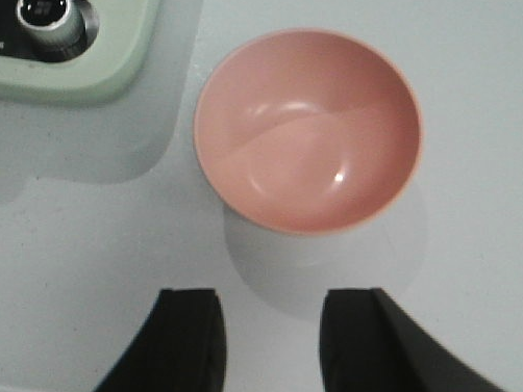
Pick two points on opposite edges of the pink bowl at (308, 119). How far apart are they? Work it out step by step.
True size ≈ 12.5 cm
Edges: (307, 29), (307, 234)
Size in the image = 234 − 29 = 205 px
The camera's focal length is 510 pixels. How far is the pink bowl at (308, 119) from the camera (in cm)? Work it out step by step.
Distance from the camera = focal length × true size / size in the image = 510 × 12.5 / 205 = 31.1 cm
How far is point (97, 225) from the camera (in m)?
0.34
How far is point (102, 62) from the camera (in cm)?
31.2
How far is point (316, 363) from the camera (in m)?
0.32
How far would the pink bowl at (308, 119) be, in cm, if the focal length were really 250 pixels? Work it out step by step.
Distance from the camera = focal length × true size / size in the image = 250 × 12.5 / 205 = 15.2 cm
